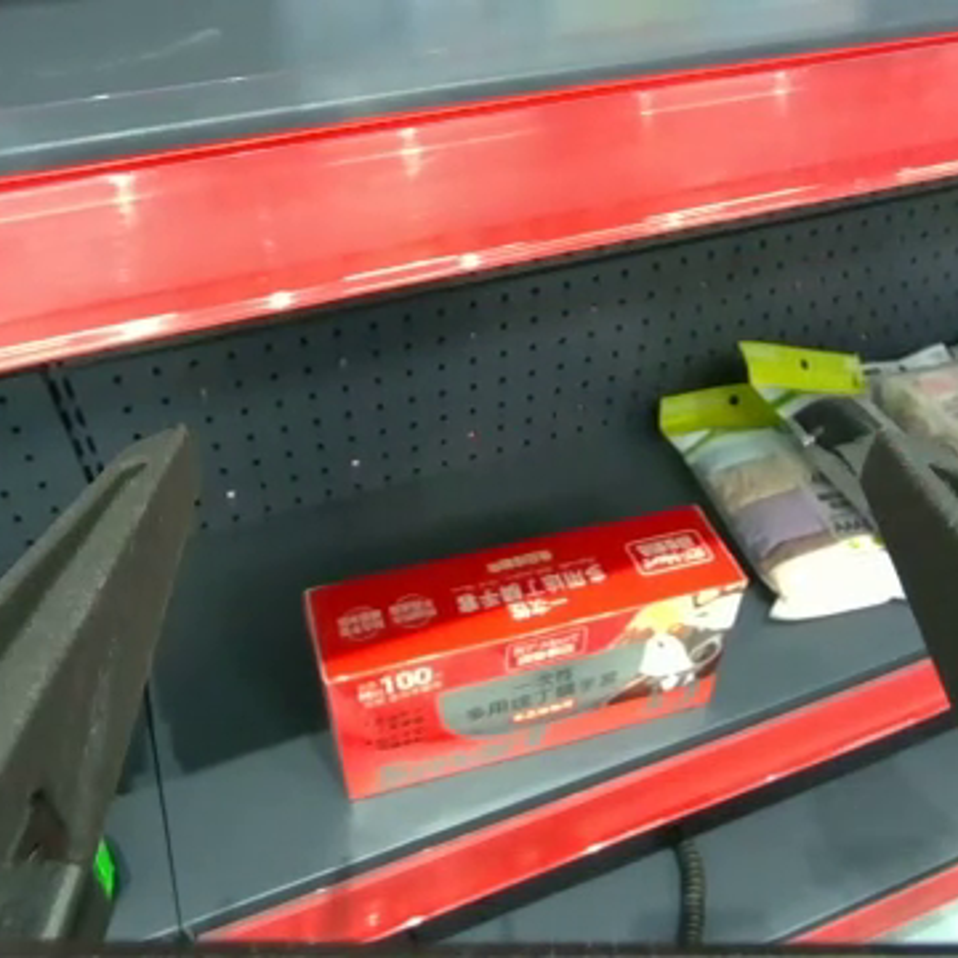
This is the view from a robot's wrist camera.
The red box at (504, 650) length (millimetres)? About 230 mm, I think.
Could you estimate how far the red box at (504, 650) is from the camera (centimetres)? The camera is 46.2 cm from the red box at (504, 650).
